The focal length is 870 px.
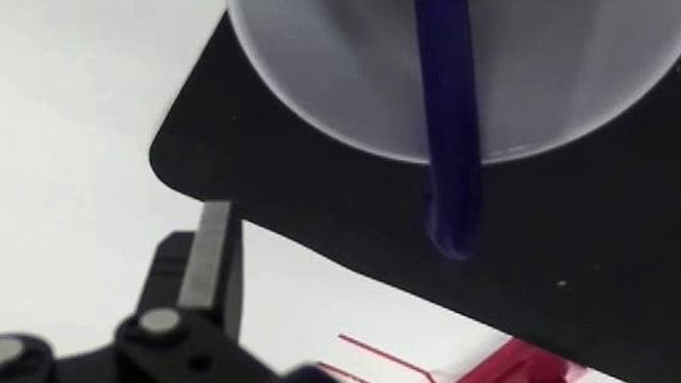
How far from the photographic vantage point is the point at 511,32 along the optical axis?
0.660 feet

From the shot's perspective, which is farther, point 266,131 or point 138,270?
point 138,270

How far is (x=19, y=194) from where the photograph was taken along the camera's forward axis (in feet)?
1.14

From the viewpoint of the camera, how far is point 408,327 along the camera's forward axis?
0.40m

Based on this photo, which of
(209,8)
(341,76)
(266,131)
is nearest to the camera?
(341,76)

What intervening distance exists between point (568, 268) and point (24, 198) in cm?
22.2

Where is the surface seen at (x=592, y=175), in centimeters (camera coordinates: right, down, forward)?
(9.2, -0.6, 32.1)

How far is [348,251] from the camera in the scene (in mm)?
358

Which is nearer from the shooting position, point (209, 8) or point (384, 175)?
point (209, 8)

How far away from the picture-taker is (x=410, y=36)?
206 millimetres

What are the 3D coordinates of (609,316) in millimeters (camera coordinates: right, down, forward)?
(114, 52, 378)

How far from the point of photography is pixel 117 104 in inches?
12.25

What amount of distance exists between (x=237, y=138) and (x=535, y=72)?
153 millimetres

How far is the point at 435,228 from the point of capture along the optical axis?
0.577 feet

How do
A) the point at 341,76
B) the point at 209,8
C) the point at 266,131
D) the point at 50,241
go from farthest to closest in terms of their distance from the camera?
1. the point at 50,241
2. the point at 266,131
3. the point at 209,8
4. the point at 341,76

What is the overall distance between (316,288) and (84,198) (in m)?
0.11

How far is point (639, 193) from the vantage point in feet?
1.07

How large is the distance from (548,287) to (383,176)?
0.09m

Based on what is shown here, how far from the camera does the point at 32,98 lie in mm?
311

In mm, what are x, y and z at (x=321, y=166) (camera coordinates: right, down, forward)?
(-7, -10, 325)

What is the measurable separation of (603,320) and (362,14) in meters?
0.22

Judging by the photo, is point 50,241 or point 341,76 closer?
point 341,76

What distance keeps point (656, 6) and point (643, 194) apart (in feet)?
0.55
